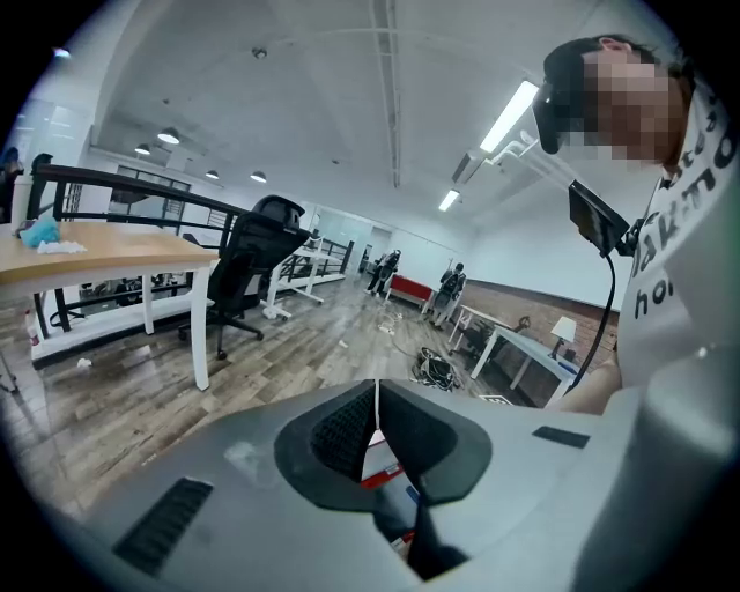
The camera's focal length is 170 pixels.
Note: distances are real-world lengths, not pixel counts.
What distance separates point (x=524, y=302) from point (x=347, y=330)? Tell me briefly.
Around 2.78 m, point to point.
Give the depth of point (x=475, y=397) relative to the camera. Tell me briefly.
The camera is 1.58 m from point (x=475, y=397).
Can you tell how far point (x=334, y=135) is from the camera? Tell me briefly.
Approximately 3.02 m.
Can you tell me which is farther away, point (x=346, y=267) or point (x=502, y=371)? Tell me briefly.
Point (x=346, y=267) is further away.
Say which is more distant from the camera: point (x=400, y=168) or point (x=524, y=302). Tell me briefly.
Point (x=400, y=168), I'd say.
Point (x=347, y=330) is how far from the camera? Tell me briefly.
Estimated at 2.17 m.
